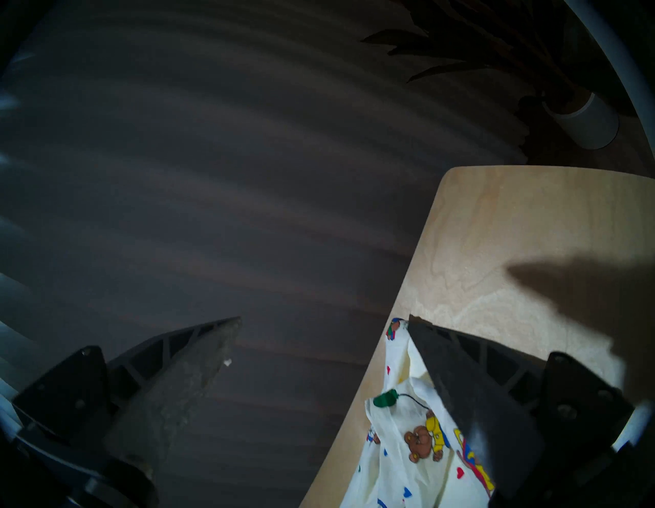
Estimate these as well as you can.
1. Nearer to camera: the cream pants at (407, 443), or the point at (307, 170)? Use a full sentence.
Of the cream pants at (407, 443) and the point at (307, 170), the lower depth value goes to the cream pants at (407, 443).
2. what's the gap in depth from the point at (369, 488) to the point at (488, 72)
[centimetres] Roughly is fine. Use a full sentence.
The front-to-back separation from the point at (369, 488) back to the point at (488, 72) is 54 centimetres.
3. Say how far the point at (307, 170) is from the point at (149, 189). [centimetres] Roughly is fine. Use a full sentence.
In the real scene, the point at (307, 170) and the point at (149, 189) are separated by 46 centimetres, point to point.
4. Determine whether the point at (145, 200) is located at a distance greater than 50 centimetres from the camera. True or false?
true
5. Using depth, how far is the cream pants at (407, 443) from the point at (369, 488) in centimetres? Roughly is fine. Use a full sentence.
The distance of the cream pants at (407, 443) from the point at (369, 488) is about 13 centimetres.
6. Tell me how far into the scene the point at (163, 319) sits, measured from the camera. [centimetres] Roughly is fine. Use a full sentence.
The distance from the camera to the point at (163, 319) is 77 centimetres.
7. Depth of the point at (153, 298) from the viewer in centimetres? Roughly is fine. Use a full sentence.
The point at (153, 298) has a depth from the camera of 75 centimetres.
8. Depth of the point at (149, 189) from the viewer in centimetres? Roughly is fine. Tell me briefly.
The point at (149, 189) is at a depth of 65 centimetres.
